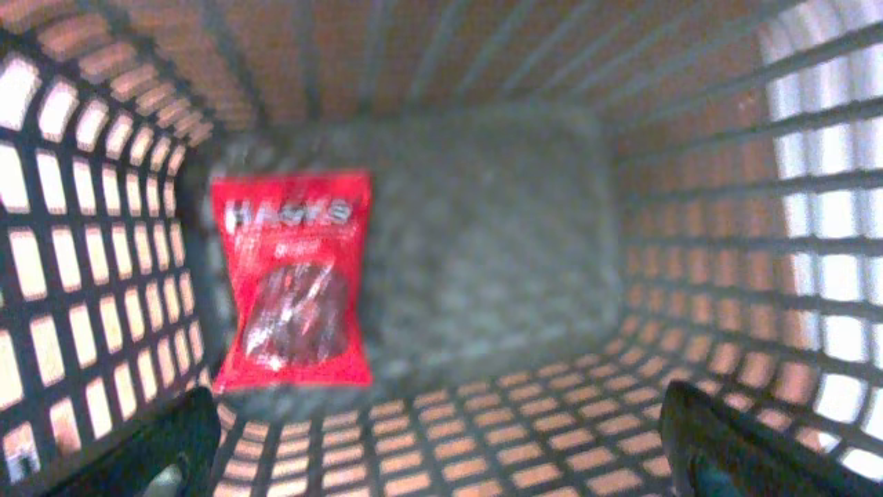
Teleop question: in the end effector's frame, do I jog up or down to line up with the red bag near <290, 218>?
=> down
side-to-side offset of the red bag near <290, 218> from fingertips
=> 0.110 m to the left
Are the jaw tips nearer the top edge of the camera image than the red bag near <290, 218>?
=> no
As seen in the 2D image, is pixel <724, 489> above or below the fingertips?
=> below
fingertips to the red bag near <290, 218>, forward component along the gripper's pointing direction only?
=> ~0.228 m
